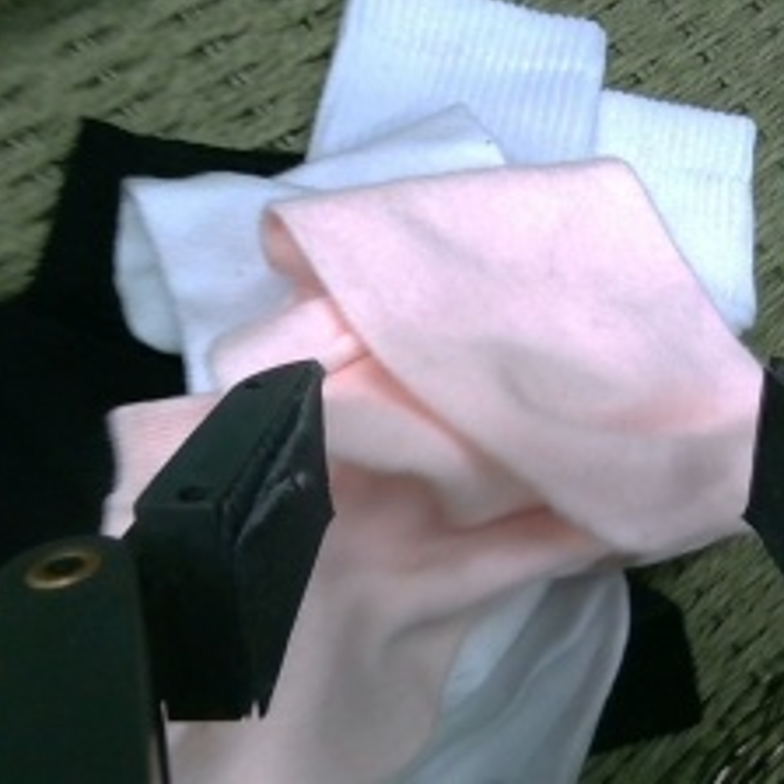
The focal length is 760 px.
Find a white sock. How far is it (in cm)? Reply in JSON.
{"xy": [439, 47], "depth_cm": 19.5}
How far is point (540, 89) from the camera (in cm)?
19.4
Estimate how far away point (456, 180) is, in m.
0.147
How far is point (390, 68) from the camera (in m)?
0.193
